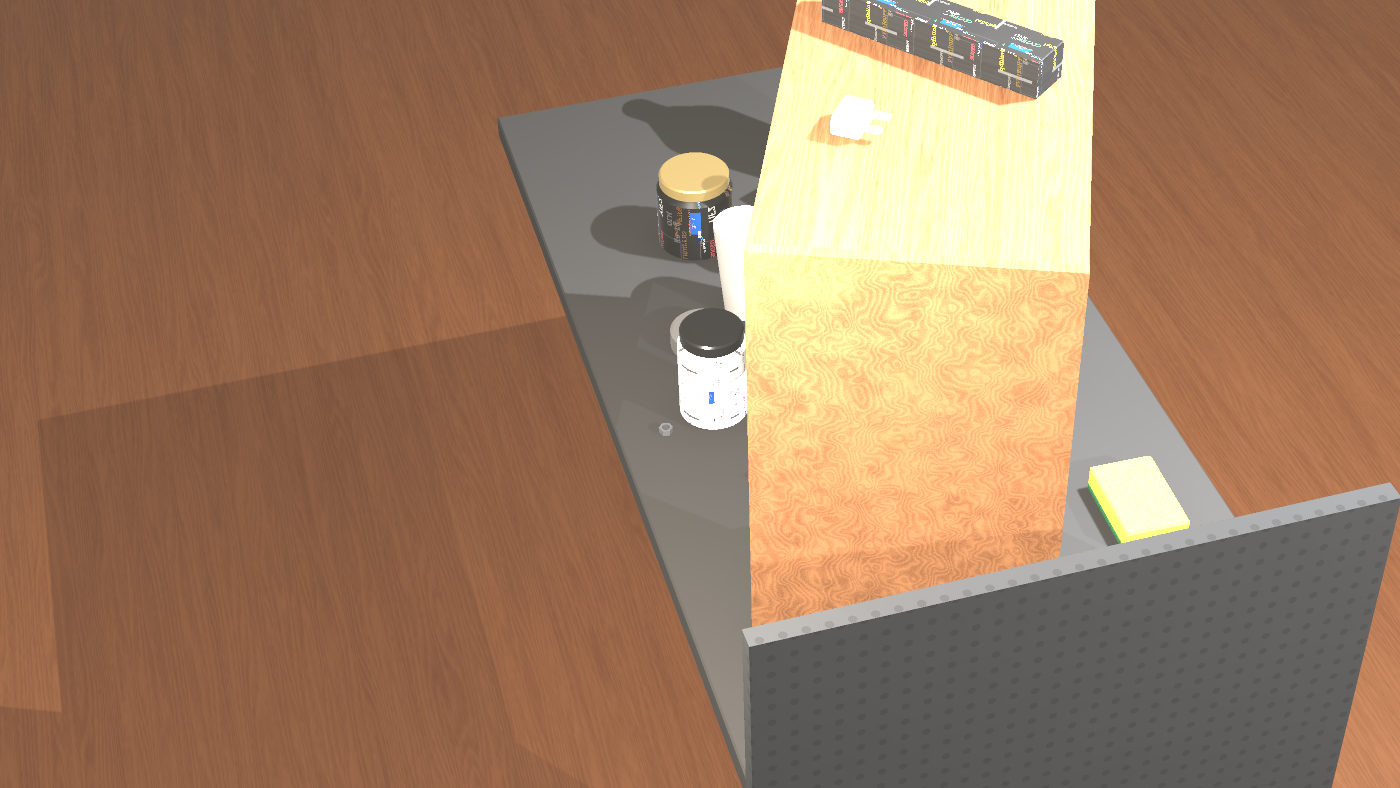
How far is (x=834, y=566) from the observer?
6.683 feet

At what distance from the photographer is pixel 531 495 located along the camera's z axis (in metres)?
3.563

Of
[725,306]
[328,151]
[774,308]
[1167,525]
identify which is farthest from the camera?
[328,151]

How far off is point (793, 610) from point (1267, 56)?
8.929ft

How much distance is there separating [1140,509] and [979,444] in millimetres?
342

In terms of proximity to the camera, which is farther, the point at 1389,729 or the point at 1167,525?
the point at 1389,729

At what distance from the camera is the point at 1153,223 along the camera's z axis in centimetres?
404.8

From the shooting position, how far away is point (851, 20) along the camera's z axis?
2048 mm

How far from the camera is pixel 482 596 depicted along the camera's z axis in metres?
3.400

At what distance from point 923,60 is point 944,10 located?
48mm

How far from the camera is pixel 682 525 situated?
2234 millimetres

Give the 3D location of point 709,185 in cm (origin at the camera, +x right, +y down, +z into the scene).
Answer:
(1.1, -23.1, 249.8)

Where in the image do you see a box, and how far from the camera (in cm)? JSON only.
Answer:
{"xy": [956, 39], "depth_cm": 198.4}

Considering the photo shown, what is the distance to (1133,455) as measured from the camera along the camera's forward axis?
229.1cm

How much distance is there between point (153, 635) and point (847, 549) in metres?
1.655

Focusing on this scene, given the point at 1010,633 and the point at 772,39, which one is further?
the point at 772,39

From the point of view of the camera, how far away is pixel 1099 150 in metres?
4.223

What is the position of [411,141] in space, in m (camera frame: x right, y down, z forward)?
(-0.553, -0.484, 4.314)
